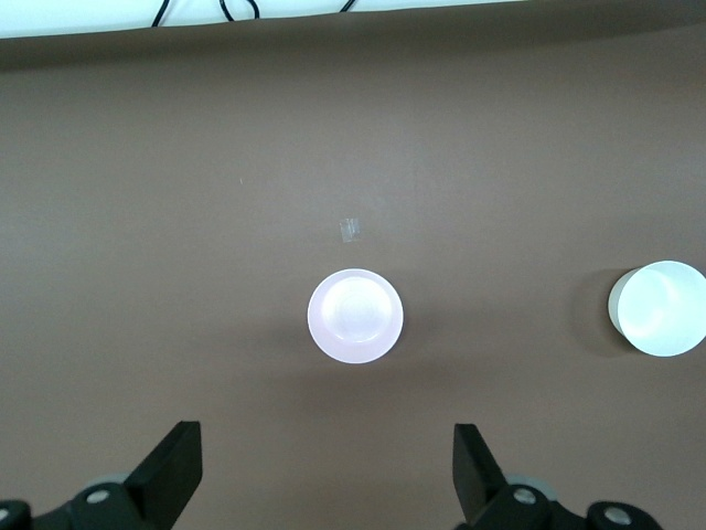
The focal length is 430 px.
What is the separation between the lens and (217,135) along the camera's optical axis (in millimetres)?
565

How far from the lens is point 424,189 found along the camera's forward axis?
562mm

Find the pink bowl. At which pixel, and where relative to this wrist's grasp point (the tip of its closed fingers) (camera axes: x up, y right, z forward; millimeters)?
[355, 317], offset (-2, 9, 410)

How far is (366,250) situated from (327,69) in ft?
0.79

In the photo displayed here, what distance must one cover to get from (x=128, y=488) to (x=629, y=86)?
66.6 cm

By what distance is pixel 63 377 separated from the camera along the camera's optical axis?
0.59 metres

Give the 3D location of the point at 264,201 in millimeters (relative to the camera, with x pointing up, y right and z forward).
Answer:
(91, -123, 569)

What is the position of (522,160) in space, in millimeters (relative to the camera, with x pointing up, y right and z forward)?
(142, 216, 555)

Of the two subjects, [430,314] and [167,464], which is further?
[430,314]

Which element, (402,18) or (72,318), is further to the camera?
(72,318)

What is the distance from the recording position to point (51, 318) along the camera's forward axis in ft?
1.93

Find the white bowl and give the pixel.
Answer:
(660, 308)

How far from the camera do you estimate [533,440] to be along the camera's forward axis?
0.58m

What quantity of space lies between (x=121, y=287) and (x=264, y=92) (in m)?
0.33

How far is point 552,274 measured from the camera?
1.850ft

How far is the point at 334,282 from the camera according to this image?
0.57m

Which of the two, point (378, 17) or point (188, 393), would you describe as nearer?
point (378, 17)

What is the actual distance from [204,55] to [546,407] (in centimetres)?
65.5

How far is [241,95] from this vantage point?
1.839 ft
